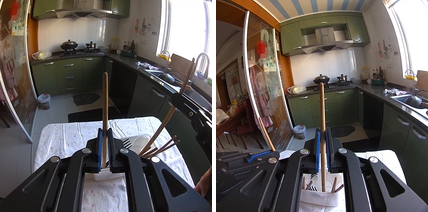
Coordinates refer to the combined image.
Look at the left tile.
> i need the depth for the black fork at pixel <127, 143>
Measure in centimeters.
20.7 centimeters, roughly.
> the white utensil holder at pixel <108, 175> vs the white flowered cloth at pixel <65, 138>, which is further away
That's the white flowered cloth.
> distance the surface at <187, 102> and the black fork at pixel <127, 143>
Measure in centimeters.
Roughly 15.3 centimeters in a straight line.
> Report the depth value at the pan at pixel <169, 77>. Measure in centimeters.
About 82.5 centimeters from the camera.
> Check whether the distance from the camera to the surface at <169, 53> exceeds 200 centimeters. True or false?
false
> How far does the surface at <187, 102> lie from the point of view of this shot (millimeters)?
Roughly 93 millimeters from the viewpoint.
